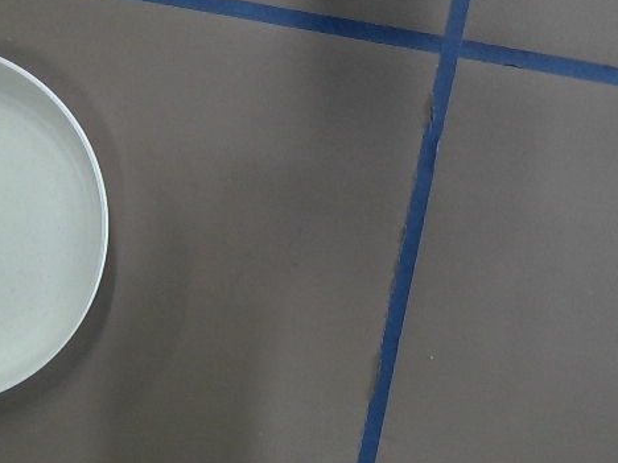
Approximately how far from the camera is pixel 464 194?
35.1 centimetres

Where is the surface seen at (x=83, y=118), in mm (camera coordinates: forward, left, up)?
(361, 133, 67)

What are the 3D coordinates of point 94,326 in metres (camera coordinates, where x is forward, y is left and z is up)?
(0.358, 0.128, -0.057)

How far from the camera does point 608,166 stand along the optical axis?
1.146 ft

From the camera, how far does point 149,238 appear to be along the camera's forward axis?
1.174 feet

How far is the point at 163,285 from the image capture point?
14.04 inches

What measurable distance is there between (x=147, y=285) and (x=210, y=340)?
1.96 inches

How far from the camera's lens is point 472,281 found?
350 mm

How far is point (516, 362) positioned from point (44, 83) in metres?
0.320

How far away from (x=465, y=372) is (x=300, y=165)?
0.152 meters

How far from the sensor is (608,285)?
34.8cm

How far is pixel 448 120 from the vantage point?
35.3 centimetres

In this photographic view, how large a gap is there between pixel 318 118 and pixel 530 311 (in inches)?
6.44

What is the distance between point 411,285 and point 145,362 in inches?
6.38

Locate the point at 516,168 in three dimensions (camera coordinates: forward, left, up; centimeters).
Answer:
(35.1, -11.7, 3.6)

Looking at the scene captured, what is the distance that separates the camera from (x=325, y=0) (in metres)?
0.355

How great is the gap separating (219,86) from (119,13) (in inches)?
2.87

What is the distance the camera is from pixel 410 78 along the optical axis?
35.4cm
